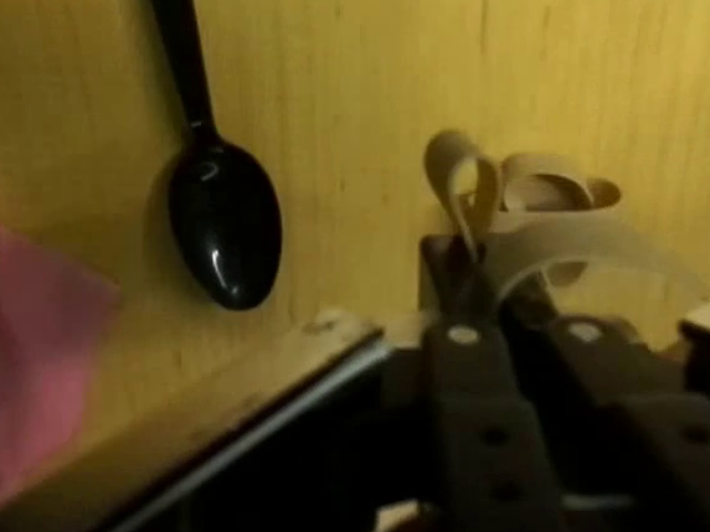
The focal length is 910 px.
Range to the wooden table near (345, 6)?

10.7 inches

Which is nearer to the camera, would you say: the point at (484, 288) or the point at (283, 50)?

the point at (484, 288)

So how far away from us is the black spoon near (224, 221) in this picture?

11.4 inches

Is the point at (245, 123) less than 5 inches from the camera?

no

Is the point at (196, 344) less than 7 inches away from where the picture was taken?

no

